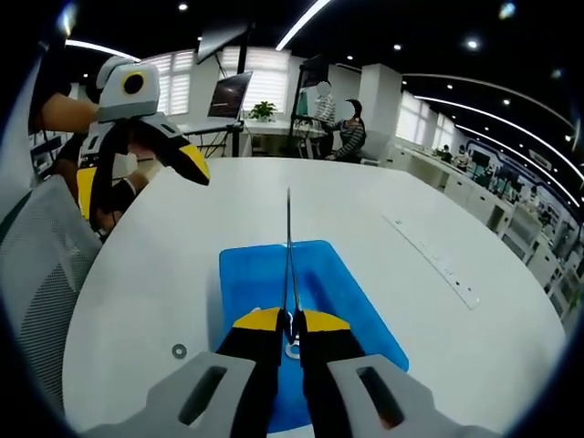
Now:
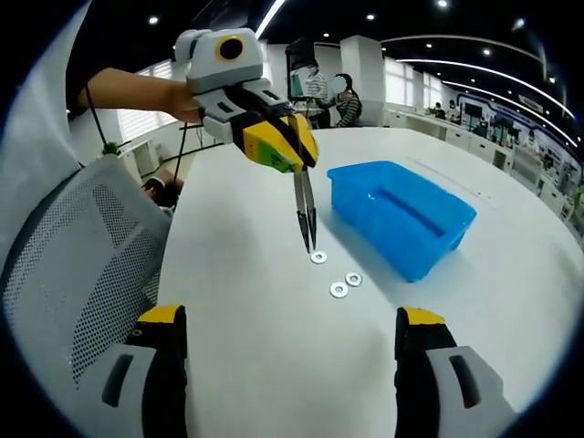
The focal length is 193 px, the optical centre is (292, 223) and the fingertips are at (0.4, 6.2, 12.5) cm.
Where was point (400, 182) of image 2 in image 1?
[330, 275]
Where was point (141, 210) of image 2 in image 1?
[78, 233]
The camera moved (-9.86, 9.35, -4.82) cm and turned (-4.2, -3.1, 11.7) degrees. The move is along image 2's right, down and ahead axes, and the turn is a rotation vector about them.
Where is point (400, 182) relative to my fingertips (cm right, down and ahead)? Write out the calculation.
Match in image 1: (330, 275)
Lens distortion: too large to triangulate
Depth by eye ≈ 25.5 cm
Right of the camera ≈ 16.2 cm
Down from the camera ≈ -6.2 cm
Offset = (right, down, depth) - fingertips = (16.2, -6.2, 25.5) - (0.4, 6.2, 12.5) = (15.8, -12.4, 13.0) cm
If I closed now, would that point be between the fingertips? no
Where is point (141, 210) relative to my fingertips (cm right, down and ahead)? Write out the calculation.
Match in image 1: (78, 233)
Lens distortion: too large to triangulate
Depth by eye ≈ 22.8 cm
Right of the camera ≈ -23.1 cm
Down from the camera ≈ -1.9 cm
Offset = (right, down, depth) - fingertips = (-23.1, -1.9, 22.8) - (0.4, 6.2, 12.5) = (-23.5, -8.1, 10.3) cm
If I closed now, would that point be between the fingertips? no
